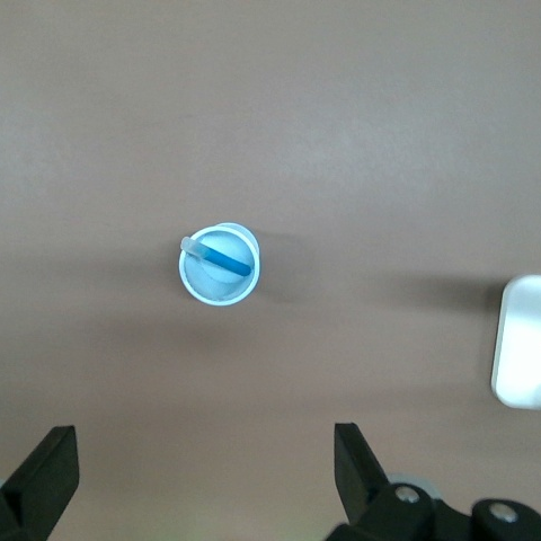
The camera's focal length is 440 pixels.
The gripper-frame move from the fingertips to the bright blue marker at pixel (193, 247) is three centimetres left, five centimetres up and thirty-one centimetres forward.
